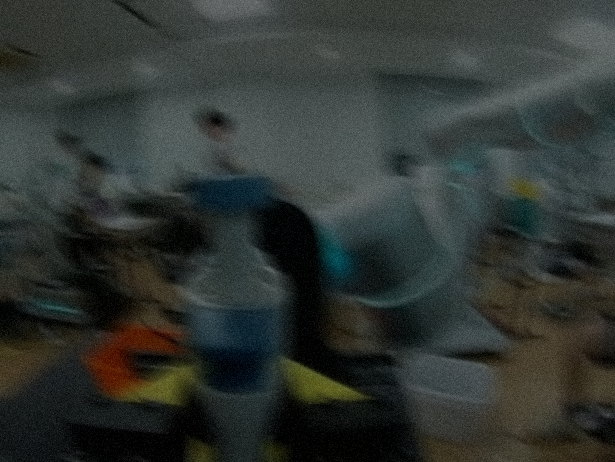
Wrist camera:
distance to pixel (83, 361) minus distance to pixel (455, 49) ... -316 cm
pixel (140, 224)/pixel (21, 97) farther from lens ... pixel (21, 97)
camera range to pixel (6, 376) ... 148 cm
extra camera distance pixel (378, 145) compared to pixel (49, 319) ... 303 cm
